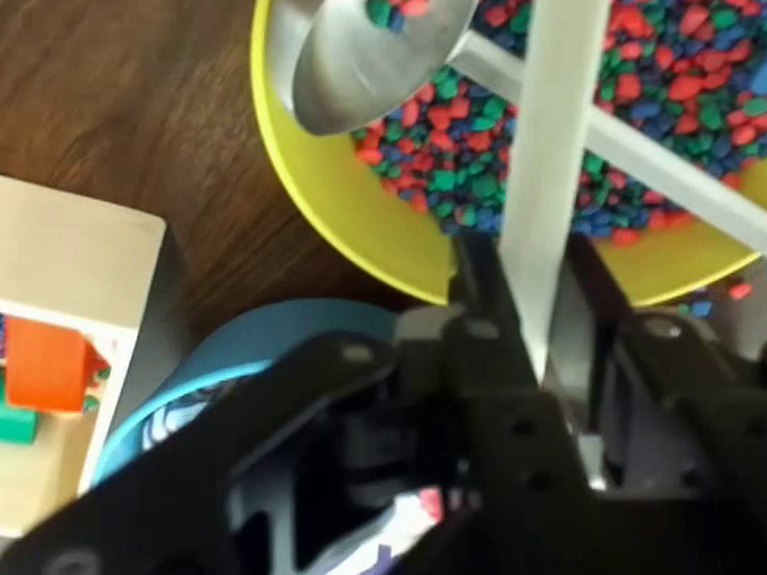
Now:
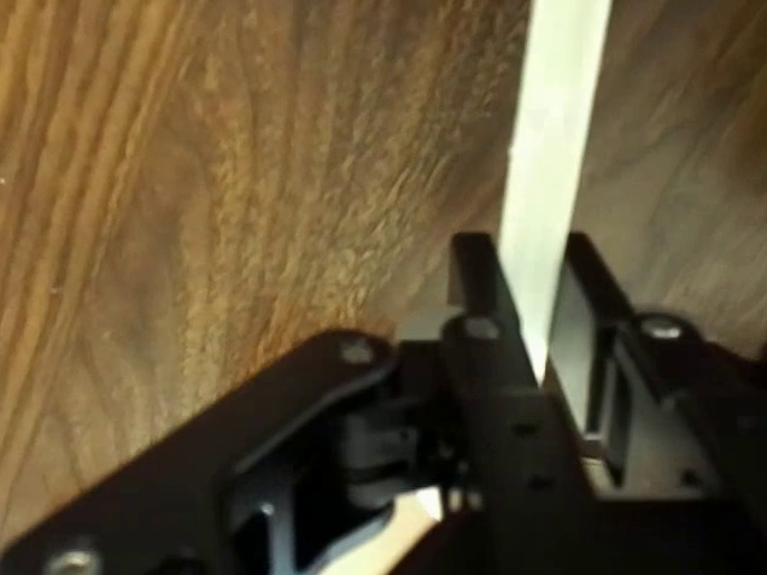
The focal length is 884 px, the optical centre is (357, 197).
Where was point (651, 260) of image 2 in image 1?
[181, 36]
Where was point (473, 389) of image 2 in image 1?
on the gripper
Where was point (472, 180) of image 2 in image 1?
out of view
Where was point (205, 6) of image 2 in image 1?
out of view
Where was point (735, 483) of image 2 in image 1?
on the gripper
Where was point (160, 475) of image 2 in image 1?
on the gripper
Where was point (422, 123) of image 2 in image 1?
out of view
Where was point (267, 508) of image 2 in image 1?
on the gripper
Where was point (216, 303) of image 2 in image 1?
out of view
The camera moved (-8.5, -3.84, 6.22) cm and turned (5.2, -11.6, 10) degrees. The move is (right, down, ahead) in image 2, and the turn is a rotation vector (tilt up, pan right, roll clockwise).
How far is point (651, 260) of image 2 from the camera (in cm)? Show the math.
In image 1: (181, 36)
Lens distortion: small
With the camera's turn undone = (181, 36) rotated by (-5.2, 11.6, -10) degrees = (345, 137)
Disparity in x = 345 − 651 = -306 px
Pixels from centre = 345 − 357 = -12 px
Depth = (focal length × move right − pixels from centre × move ahead) / disparity = (884 × (-8.5) − (-12) × 6.22) / (-306) = (-7514 − (-74.64)) / (-306) = -7439.36 / (-306) = 24.3 cm
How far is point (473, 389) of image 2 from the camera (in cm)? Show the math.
In image 1: it moves with the camera, so can't triangulate
Depth by eye ≈ 10.7 cm
